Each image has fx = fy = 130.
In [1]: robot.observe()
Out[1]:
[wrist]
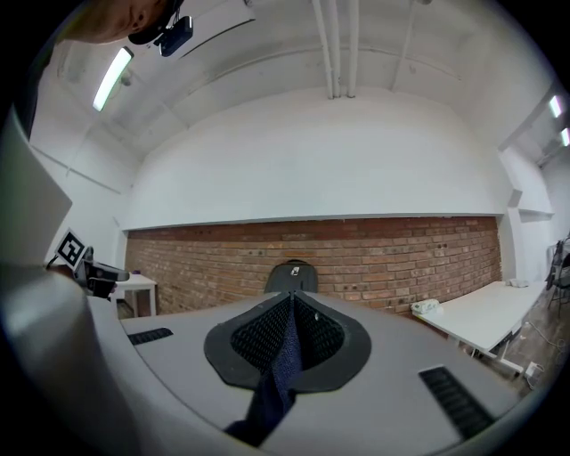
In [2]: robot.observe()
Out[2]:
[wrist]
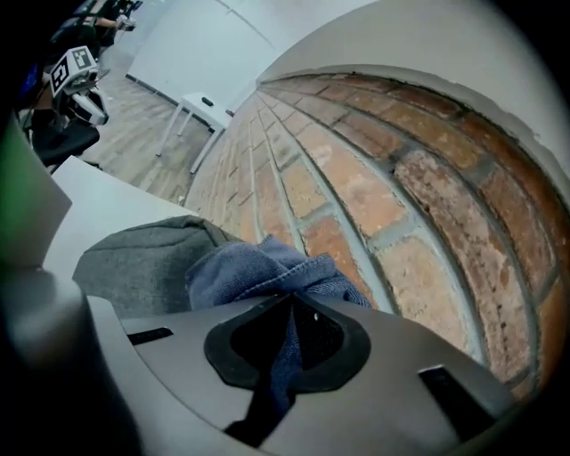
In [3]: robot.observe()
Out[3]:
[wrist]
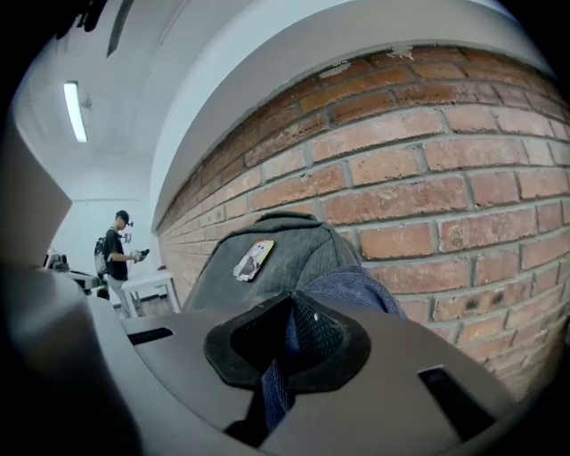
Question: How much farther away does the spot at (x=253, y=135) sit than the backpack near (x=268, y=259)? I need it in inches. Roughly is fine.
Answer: I'd say 6 inches.

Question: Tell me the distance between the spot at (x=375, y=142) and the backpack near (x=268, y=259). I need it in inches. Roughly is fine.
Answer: Straight line: 9 inches.

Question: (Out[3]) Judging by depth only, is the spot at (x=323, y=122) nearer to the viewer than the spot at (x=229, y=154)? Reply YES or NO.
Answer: YES

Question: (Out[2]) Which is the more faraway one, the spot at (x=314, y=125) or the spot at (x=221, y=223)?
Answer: It's the spot at (x=221, y=223).

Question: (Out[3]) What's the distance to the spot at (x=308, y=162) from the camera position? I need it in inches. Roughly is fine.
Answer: 9 inches, roughly.

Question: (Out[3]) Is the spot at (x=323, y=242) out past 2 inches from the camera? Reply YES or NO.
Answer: YES

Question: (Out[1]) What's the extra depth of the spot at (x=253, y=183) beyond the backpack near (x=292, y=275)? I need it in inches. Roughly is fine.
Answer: The gap is 8 inches.

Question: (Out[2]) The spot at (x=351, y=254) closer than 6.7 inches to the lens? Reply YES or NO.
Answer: YES

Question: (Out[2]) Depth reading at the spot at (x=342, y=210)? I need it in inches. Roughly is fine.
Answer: Depth: 5 inches.

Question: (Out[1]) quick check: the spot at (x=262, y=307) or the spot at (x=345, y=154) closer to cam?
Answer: The spot at (x=262, y=307) is closer to the camera.

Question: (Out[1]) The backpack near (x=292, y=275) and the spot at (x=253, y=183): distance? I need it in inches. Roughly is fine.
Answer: It comes to 28 inches.

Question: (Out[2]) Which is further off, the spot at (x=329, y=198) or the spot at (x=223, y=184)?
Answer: Probably the spot at (x=223, y=184).

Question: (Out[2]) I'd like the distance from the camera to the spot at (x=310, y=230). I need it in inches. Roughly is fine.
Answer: 6 inches or so.

